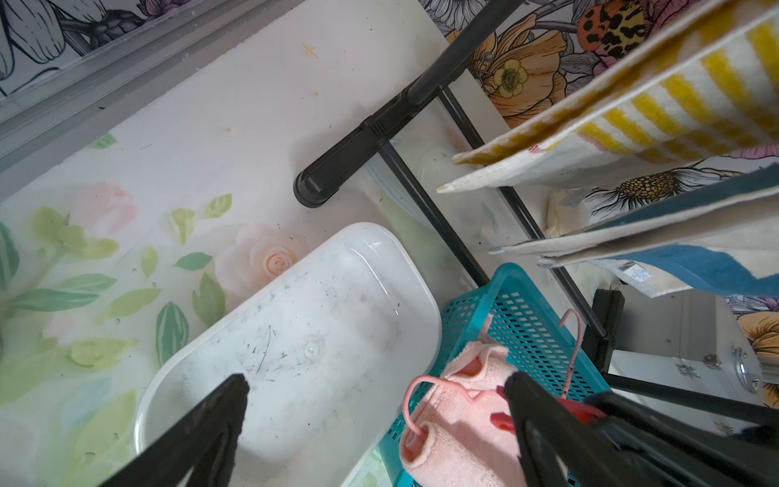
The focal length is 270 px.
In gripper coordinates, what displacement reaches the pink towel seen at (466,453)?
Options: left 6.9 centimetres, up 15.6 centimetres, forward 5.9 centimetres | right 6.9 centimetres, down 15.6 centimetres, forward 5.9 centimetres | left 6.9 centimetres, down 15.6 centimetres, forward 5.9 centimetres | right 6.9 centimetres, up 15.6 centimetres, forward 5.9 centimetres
right 6.9 centimetres, down 15.6 centimetres, forward 5.9 centimetres
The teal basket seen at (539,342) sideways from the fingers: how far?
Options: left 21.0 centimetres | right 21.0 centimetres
right 21.0 centimetres
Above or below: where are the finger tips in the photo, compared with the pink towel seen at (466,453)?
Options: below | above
above
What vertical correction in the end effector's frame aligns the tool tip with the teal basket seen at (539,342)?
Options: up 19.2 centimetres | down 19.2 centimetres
down 19.2 centimetres
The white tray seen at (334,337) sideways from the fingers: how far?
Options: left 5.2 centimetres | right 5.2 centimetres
left 5.2 centimetres
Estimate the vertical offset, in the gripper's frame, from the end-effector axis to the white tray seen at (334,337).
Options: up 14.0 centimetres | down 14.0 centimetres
down 14.0 centimetres
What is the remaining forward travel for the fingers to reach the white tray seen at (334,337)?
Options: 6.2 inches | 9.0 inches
6.2 inches
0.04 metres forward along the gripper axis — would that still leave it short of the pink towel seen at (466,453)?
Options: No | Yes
Yes
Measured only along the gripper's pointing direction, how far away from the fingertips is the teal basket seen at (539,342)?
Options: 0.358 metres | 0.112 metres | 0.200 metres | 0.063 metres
0.200 metres
